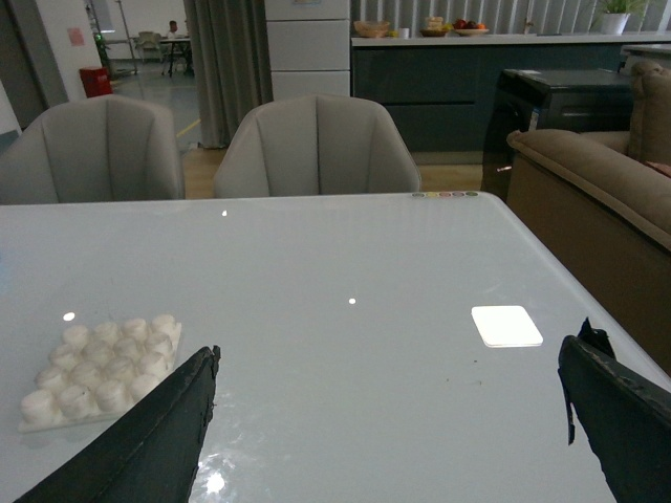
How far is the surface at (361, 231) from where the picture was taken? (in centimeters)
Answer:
That's 76.1 cm.
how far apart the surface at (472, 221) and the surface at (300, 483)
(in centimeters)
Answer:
Just about 58.3 cm.
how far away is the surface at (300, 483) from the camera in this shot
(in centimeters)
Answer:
It's roughly 34.5 cm from the lens.
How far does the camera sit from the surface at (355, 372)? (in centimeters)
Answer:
45.3 cm from the camera.
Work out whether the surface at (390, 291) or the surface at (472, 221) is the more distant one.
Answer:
The surface at (472, 221) is deeper.
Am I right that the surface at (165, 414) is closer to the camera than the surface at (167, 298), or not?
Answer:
Yep
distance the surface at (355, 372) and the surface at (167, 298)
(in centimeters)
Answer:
About 29.7 cm apart.
